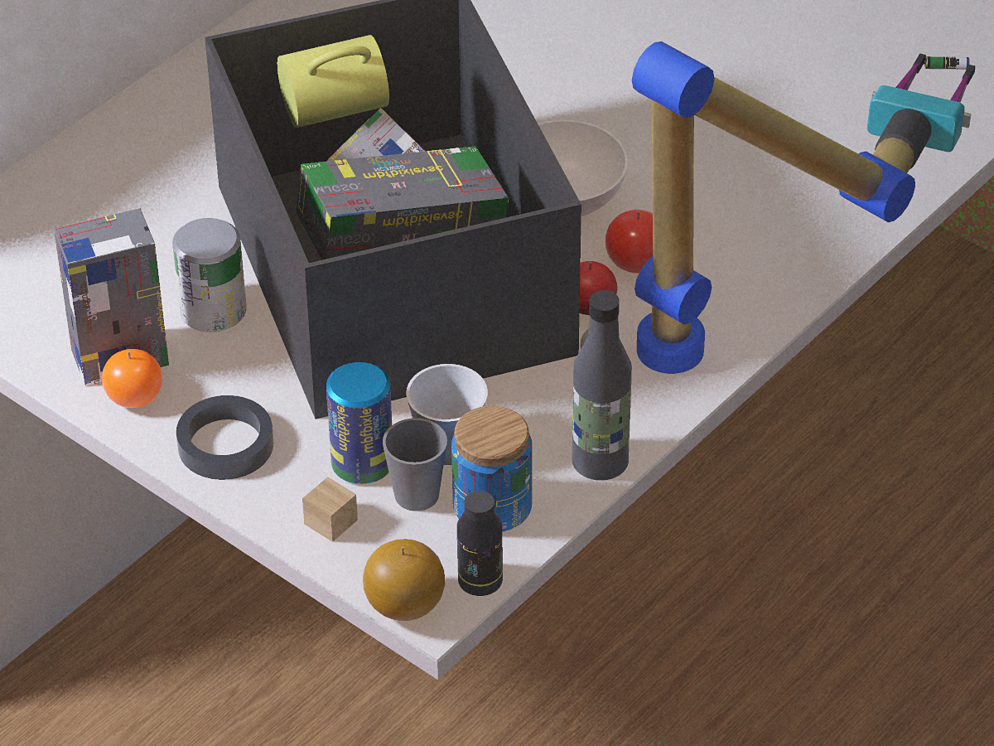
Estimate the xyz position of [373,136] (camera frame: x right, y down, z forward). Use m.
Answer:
(-0.137, -0.262, 3.347)

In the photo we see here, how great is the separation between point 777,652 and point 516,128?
1.015 m

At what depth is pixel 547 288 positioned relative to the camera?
3.221 metres

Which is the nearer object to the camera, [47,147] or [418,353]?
[418,353]

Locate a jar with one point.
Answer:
(494,462)

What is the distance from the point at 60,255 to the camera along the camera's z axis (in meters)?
3.196

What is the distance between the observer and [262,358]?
10.852ft

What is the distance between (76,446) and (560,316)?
2.973 ft

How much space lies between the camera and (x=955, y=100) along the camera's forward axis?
3.406 meters

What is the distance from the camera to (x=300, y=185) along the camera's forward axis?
3254mm

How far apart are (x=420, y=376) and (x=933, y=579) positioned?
1183 millimetres

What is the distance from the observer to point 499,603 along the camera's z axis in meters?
3.054

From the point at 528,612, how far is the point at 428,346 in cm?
92.8

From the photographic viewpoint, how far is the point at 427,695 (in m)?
3.973

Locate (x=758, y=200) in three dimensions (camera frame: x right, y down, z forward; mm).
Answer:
(302, -199, 3489)

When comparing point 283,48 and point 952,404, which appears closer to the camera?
point 283,48

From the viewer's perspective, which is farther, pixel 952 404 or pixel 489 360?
pixel 952 404

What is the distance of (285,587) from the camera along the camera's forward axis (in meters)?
4.108
